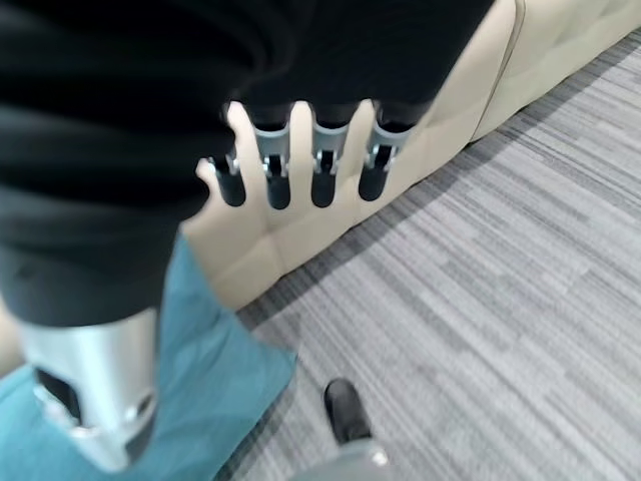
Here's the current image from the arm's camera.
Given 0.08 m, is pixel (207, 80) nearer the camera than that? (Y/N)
Y
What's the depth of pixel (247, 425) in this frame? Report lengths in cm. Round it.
50 cm
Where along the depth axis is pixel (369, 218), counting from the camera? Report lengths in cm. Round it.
80 cm
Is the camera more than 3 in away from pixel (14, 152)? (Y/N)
N
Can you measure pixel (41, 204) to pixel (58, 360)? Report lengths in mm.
32 mm
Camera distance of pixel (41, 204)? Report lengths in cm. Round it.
5 cm
